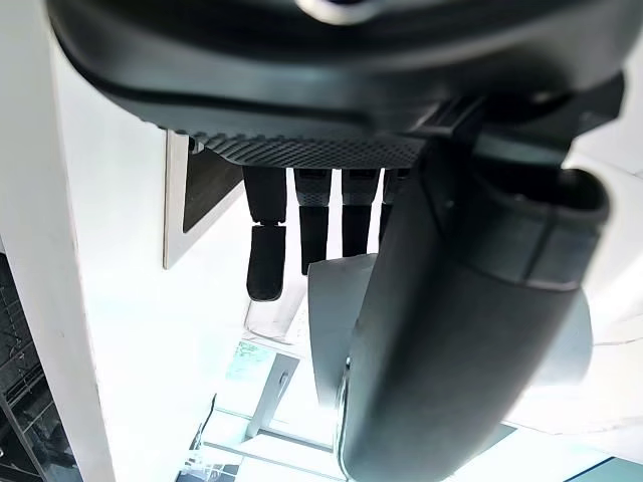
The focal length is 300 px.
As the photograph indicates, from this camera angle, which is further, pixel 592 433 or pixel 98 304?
pixel 592 433

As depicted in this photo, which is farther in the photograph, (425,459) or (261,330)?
(261,330)

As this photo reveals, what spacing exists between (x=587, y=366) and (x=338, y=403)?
4.26 inches

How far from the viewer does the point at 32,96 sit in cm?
10.6

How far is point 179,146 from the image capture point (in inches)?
7.57

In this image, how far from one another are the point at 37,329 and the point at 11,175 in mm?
105

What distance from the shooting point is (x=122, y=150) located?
0.467 feet

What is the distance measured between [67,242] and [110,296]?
0.163 feet

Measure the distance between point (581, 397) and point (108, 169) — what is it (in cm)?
130.8

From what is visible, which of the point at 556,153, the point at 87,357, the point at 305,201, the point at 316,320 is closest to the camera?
the point at 556,153

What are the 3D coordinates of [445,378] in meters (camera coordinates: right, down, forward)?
(0.019, 0.021, 0.051)

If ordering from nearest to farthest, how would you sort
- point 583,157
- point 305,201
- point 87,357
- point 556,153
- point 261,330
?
point 556,153 → point 305,201 → point 87,357 → point 583,157 → point 261,330

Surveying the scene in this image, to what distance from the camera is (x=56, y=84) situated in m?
0.105

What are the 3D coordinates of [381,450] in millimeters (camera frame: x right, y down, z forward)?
(10, 44, 68)

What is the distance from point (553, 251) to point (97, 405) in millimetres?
296

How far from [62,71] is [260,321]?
0.936 meters

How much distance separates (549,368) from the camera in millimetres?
127

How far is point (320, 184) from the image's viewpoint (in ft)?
0.478

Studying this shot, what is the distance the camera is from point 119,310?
19.5cm

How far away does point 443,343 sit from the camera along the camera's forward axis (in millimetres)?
49

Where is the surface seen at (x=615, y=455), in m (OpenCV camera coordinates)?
(1.045, 0.749, 1.094)

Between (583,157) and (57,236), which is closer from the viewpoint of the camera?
(57,236)

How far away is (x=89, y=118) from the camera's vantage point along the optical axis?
0.387 feet
